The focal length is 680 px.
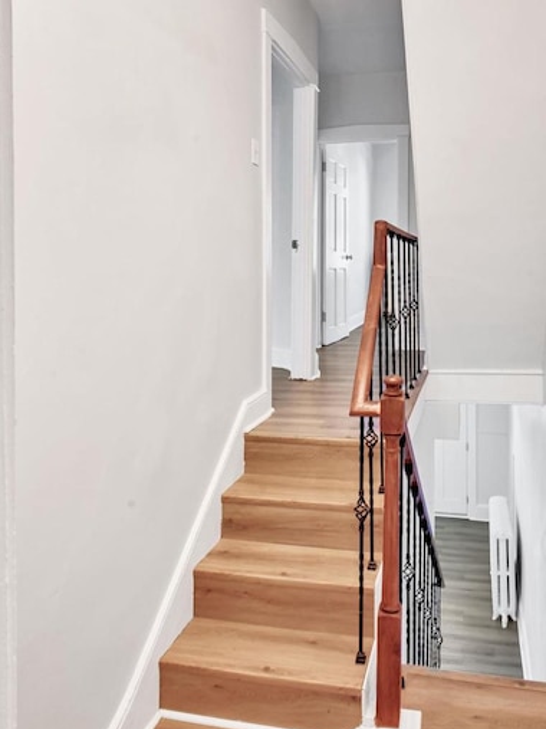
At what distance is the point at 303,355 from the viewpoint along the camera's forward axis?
4733 mm

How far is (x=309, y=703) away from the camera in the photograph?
2.40 metres

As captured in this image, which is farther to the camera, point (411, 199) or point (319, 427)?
point (411, 199)

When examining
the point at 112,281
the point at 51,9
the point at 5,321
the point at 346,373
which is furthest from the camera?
the point at 346,373

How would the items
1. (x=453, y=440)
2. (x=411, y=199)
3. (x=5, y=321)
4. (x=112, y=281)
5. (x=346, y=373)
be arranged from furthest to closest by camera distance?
1. (x=453, y=440)
2. (x=411, y=199)
3. (x=346, y=373)
4. (x=112, y=281)
5. (x=5, y=321)

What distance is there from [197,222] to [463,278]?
172 cm

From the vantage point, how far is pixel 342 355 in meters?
5.81

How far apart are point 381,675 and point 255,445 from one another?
1.29 metres

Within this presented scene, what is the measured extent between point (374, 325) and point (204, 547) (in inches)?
44.5

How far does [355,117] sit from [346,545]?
13.0ft

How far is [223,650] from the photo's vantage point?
103 inches

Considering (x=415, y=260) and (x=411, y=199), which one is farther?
(x=411, y=199)

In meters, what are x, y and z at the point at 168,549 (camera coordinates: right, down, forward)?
(-0.37, 0.65, 2.61)

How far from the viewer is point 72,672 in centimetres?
202

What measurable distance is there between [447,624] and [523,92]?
5.39 m

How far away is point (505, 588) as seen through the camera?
6.74 meters

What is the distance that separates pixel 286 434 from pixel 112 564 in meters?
1.30

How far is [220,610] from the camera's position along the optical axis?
281 cm

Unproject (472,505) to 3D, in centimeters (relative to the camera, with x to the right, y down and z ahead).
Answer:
(246, 170, 861)

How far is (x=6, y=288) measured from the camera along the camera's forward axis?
56 cm

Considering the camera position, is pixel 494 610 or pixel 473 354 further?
pixel 494 610

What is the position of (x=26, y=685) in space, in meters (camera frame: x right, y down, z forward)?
(-0.59, 0.76, 1.81)

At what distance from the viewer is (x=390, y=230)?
3.17 metres
